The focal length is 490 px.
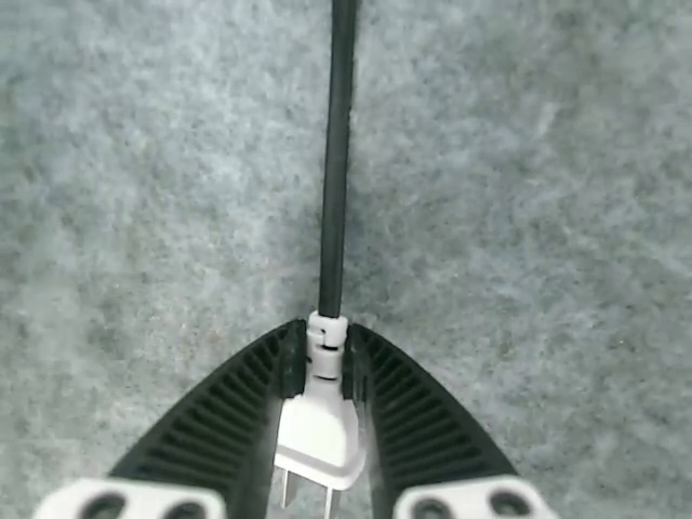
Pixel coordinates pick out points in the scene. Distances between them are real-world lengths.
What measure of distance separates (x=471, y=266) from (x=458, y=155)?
0.093 ft

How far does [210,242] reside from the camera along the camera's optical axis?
12.6cm

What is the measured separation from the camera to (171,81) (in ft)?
0.386

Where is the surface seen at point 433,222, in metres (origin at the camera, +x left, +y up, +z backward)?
(-0.023, 0.008, -0.123)

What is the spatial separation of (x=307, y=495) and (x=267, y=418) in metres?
0.057

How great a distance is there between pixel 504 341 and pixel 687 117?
69 millimetres

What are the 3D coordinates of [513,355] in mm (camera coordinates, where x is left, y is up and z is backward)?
(-46, -27, -130)

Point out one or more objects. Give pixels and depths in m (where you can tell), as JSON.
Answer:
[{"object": "prongs", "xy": [287, 488], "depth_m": 0.134}, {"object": "two-prong plug", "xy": [319, 427], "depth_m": 0.126}, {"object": "plug cord", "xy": [337, 162]}]

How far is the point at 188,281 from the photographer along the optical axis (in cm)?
12.9

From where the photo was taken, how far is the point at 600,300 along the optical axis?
126 mm

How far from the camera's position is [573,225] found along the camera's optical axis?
0.122m

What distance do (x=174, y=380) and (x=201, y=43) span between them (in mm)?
87

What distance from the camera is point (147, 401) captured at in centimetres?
13.7

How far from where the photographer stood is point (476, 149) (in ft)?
0.390

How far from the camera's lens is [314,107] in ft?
0.387
